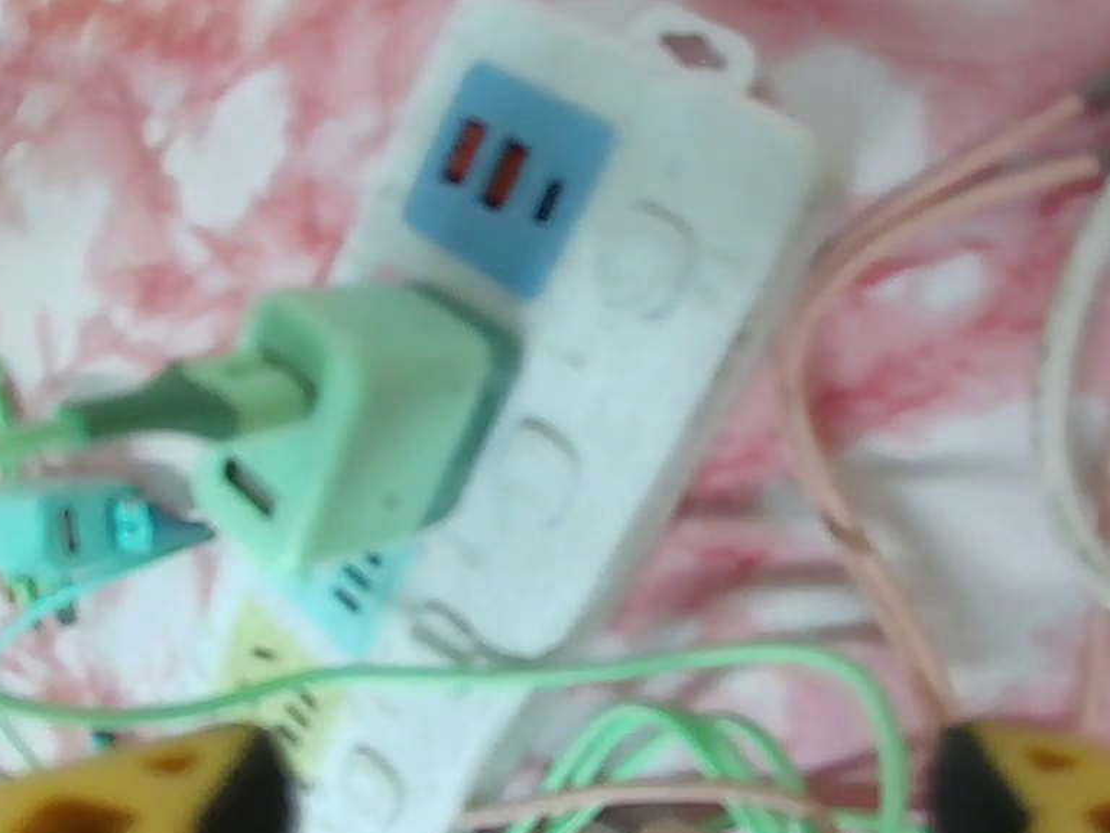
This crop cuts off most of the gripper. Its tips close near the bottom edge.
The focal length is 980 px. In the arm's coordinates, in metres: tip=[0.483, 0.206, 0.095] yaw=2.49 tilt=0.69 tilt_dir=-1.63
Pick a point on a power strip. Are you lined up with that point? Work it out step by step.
Power strip: at (609, 200)
Going straight down, the gripper lands at: (832, 613)
Offset right in the picture ≈ -0.029 m
Offset up in the picture ≈ 0.074 m
Picture right, in the arm's axes = (cos(yaw), sin(yaw)) = (cos(2.49), sin(2.49)) = (-0.795, 0.606)
Picture up, in the arm's axes = (-sin(yaw), cos(yaw)) = (-0.606, -0.795)
Move = offset right × picture right + offset up × picture up = -0.029 × (-0.795, 0.606) + 0.074 × (-0.606, -0.795) = (-0.022, -0.076) m
Goal = tip + move = (0.483, 0.206) + (-0.022, -0.076) = (0.461, 0.130) m
Distance to move = √((-0.022)² + (-0.076)²) = 0.079 m
Lined up (within 0.02 m)? 0.079 ≥ 0.02, so no
